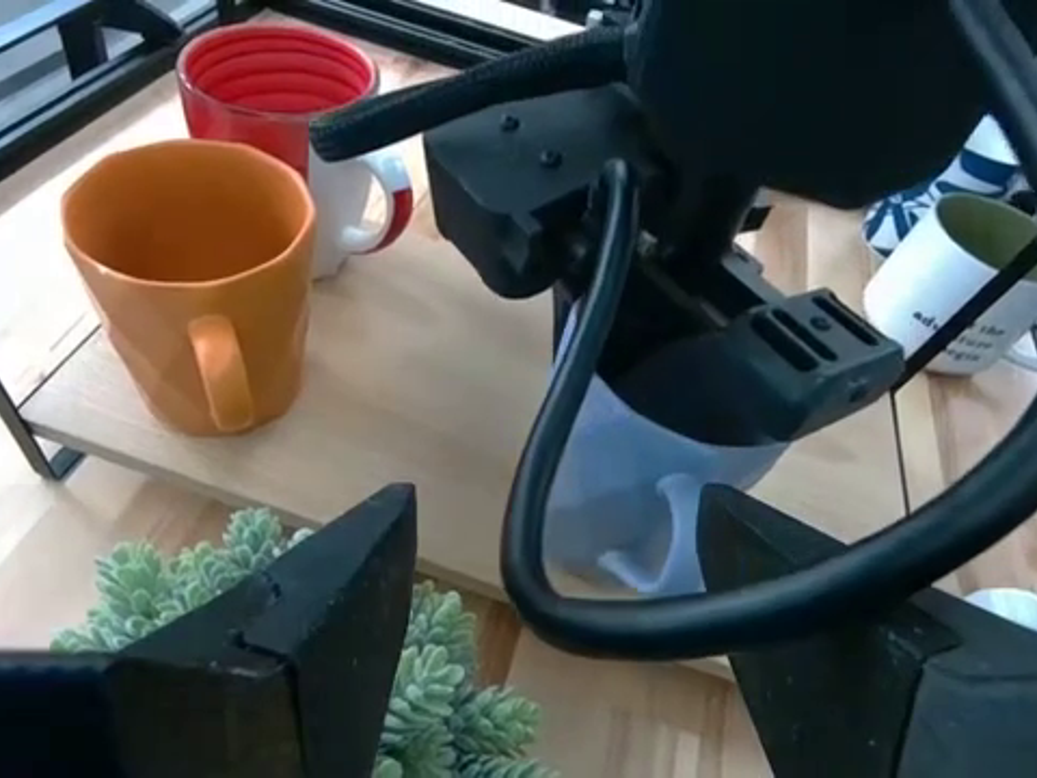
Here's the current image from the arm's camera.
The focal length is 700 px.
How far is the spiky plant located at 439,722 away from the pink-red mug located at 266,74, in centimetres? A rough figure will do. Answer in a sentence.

In the real scene, the spiky plant located at 439,722 and the pink-red mug located at 266,74 are separated by 30 centimetres, point to point.

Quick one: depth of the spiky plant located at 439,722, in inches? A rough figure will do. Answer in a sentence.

The range from the camera to the spiky plant located at 439,722 is 7 inches.

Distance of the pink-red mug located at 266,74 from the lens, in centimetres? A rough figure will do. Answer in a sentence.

The pink-red mug located at 266,74 sits 34 centimetres from the camera.

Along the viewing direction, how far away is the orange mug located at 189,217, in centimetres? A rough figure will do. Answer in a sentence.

From the viewpoint of this photo, the orange mug located at 189,217 is 29 centimetres away.

